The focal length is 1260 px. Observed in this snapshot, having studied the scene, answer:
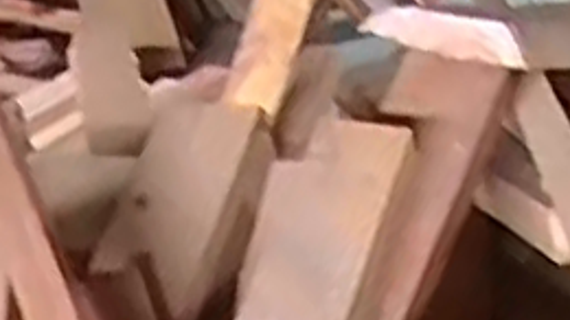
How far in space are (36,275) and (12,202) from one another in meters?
0.10

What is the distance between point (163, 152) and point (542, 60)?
41.4 cm

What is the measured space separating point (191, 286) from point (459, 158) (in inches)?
11.36

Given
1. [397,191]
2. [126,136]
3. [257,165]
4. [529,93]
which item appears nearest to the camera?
[397,191]

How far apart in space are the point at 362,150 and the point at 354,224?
78 millimetres

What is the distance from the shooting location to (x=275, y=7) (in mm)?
1269

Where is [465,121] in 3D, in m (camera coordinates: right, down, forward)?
(0.187, -0.040, 1.295)

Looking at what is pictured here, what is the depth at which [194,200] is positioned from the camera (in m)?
1.30

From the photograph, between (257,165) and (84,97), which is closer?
(257,165)

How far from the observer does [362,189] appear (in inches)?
43.73

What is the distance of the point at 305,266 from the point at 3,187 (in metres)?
0.33

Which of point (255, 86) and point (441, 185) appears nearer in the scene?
point (441, 185)

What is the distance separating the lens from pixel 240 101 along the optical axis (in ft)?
4.54

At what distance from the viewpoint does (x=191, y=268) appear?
1.25 meters

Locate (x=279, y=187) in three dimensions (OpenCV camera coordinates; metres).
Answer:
(-0.005, 0.025, 1.169)

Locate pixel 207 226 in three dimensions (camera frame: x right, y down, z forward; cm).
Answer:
(-7.8, 6.7, 126.5)

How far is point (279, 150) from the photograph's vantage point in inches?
55.84

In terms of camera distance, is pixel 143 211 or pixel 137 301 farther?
pixel 143 211

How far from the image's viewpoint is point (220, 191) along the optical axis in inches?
50.68

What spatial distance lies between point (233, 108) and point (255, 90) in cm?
5.3

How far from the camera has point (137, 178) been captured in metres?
1.35

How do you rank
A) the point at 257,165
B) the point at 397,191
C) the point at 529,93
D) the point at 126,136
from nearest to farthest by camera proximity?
the point at 397,191 → the point at 529,93 → the point at 257,165 → the point at 126,136

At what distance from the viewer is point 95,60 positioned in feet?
5.73
